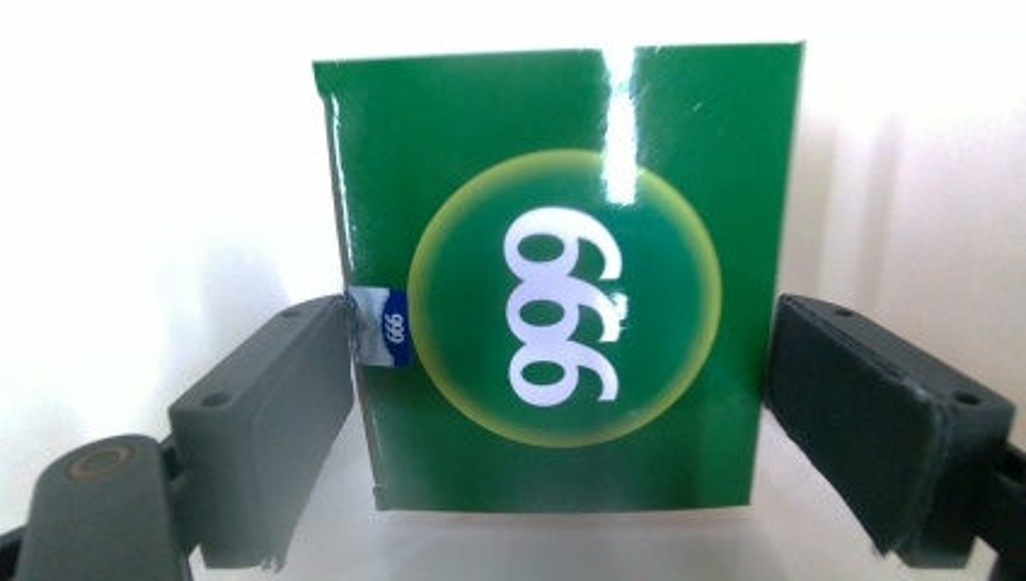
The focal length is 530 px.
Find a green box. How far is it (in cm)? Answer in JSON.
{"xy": [560, 177], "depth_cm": 7.7}
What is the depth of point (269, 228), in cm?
18.1
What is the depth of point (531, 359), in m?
0.085
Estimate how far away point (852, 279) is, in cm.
17.1
